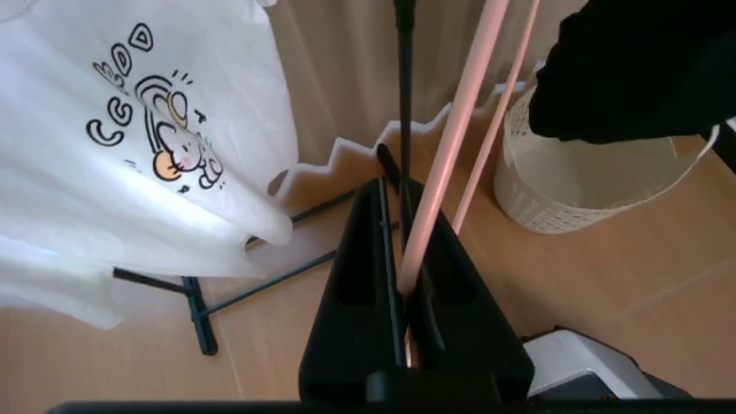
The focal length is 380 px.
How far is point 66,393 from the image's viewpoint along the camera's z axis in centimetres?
116.3

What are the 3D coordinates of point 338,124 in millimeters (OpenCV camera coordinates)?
(-88, -268, 1209)

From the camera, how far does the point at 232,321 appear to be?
1188 mm

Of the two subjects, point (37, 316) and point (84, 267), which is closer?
point (84, 267)

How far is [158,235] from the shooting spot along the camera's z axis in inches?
20.98

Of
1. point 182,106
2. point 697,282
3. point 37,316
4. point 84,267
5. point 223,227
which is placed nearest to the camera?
point 84,267

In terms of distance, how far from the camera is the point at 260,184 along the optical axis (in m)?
0.90

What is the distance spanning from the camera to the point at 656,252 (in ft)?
3.68

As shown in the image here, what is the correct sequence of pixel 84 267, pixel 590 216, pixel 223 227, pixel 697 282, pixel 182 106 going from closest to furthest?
pixel 84 267
pixel 182 106
pixel 223 227
pixel 590 216
pixel 697 282

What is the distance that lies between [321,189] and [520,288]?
0.71 metres

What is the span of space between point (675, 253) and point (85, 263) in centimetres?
142.0

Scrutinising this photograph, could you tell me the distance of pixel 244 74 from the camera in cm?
63.3

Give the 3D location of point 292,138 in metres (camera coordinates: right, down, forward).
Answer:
(-0.170, -0.163, 0.877)

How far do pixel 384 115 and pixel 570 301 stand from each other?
78.8 cm

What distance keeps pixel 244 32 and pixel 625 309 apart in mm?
1199

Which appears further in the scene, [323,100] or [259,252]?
[259,252]

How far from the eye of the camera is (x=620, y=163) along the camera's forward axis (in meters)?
1.08

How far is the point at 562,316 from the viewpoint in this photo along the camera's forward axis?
3.575 feet

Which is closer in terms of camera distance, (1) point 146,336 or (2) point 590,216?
(2) point 590,216

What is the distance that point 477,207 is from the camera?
1.21m

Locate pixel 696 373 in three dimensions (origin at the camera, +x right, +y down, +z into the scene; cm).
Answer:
(89.1, 44.5, 101.7)

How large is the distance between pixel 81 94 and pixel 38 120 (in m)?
0.04

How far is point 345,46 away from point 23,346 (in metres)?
1.41
